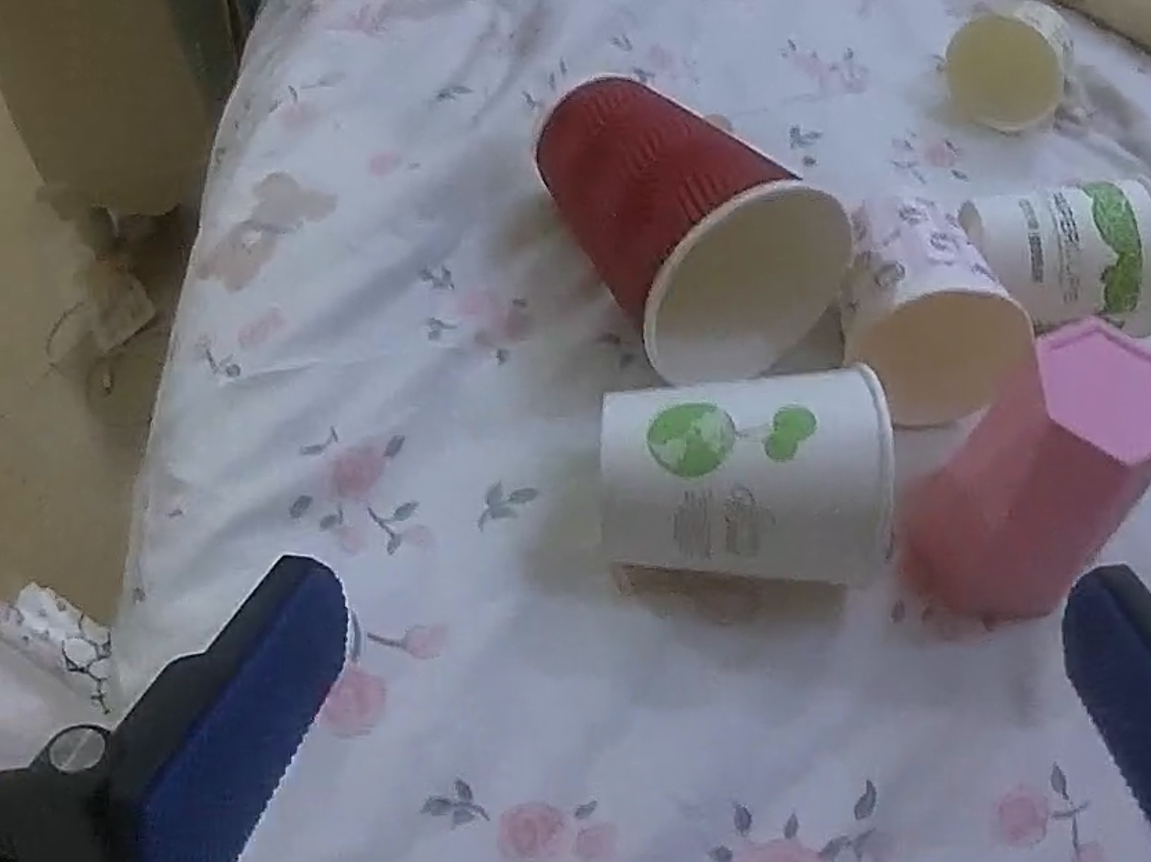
depth reading for the red cup at column 723, row 253 ... 277mm.
width (the red cup at column 723, row 253) ... 74mm.
the pink hexagonal cup at column 999, row 533 camera distance ... 243mm.
Distance (the pink hexagonal cup at column 999, row 533, the red cup at column 723, row 253) ... 125mm.
length estimate for the red cup at column 723, row 253 ... 131mm.
